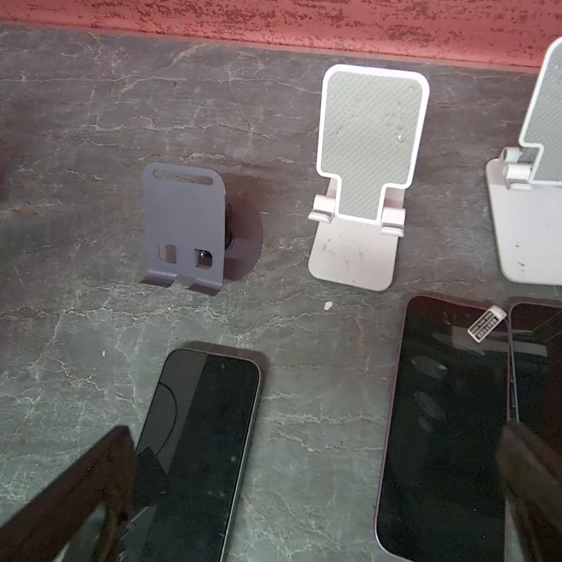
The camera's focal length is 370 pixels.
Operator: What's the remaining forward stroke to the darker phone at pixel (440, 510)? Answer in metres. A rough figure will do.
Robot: 0.06 m
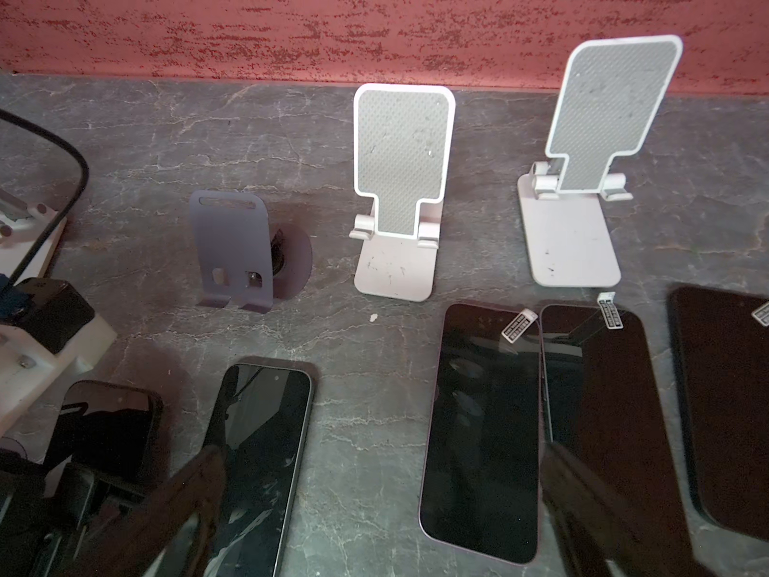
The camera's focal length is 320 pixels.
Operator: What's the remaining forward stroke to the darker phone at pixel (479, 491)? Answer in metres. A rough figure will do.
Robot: 0.07 m
